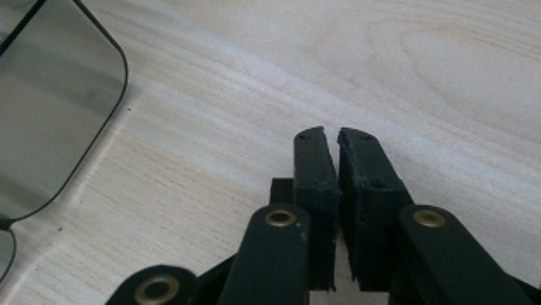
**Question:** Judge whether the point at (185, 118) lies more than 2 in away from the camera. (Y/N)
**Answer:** Y.

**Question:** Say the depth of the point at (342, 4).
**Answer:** 13 cm.

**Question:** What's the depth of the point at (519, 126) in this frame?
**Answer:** 11 cm.

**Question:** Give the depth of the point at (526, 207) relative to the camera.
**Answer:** 10 cm.

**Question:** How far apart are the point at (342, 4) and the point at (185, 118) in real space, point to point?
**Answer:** 7 cm.

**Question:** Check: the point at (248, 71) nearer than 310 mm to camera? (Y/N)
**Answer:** Y.

